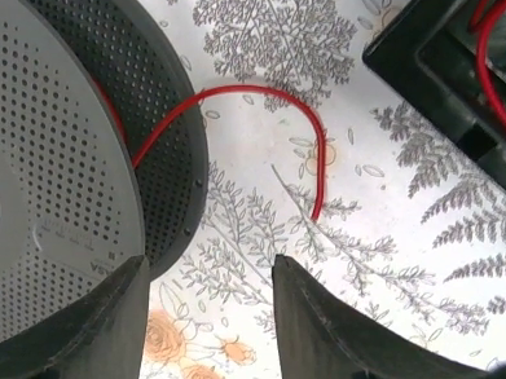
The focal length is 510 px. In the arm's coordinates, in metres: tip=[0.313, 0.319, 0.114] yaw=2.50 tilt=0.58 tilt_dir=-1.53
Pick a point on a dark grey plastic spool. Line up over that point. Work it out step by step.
Dark grey plastic spool: pixel (101, 21)
Spot straight below the gripper: (295, 161)
Offset right in the image ≈ -0.094 m
Offset up in the image ≈ 0.057 m
Image right, in the arm's axes = (cos(yaw), sin(yaw)) = (cos(2.50), sin(2.50)) = (-0.801, 0.598)
Image up, in the arm's axes = (-sin(yaw), cos(yaw)) = (-0.598, -0.801)
Move = offset right * image right + offset up * image up = -0.094 * (-0.801, 0.598) + 0.057 * (-0.598, -0.801) = (0.041, -0.102) m
New position = tip + move = (0.313, 0.319) + (0.041, -0.102) = (0.354, 0.217) m
Distance to move = sqrt(0.041^2 + (-0.102)^2) = 0.110 m
Lined up before moving (within 0.02 m)? 0.110 >= 0.02, so no
